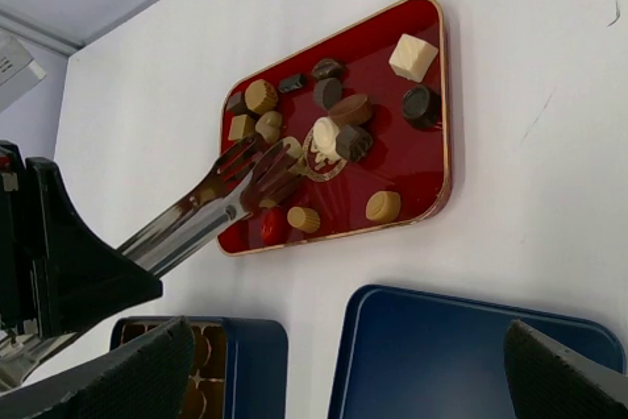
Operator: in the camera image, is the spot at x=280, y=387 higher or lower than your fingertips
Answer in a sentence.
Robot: In the camera image, the spot at x=280, y=387 appears lower than the fingertips.
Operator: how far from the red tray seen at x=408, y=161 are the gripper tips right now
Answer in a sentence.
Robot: Distance from the claw tips to the red tray is estimated at 9.6 inches.
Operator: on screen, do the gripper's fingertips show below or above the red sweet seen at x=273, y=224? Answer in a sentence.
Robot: The gripper's fingertips appear below the red sweet seen at x=273, y=224 in the picture.
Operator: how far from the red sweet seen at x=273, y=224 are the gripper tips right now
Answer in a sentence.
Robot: Distance from the claw tips to the red sweet seen at x=273, y=224 is estimated at 11.8 inches.
